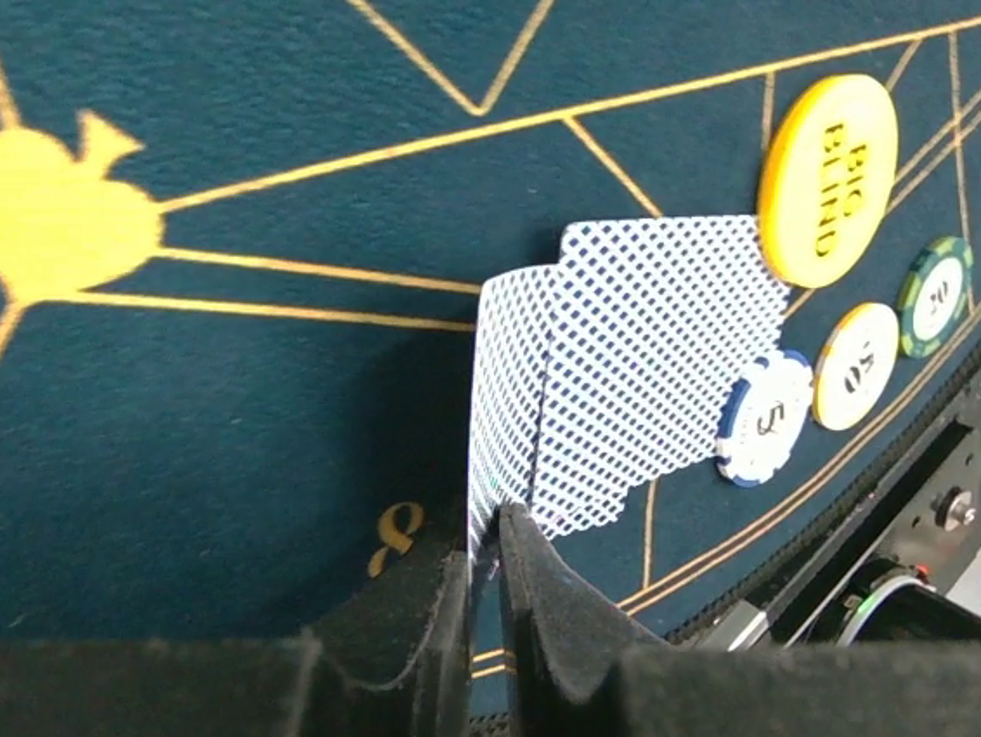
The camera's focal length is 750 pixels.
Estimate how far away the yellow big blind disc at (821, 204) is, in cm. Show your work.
Real span ≈ 5.0 cm
Endpoints: (801, 286), (854, 74)
Span in pixels = √((854 - 801)² + (286 - 74)²) = 219 px
Depth = focal length × real span / span in pixels = 750 × 5.0 / 219 = 17.1 cm
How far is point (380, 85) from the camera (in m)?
0.113
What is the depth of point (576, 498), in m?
0.172
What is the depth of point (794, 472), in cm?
23.2
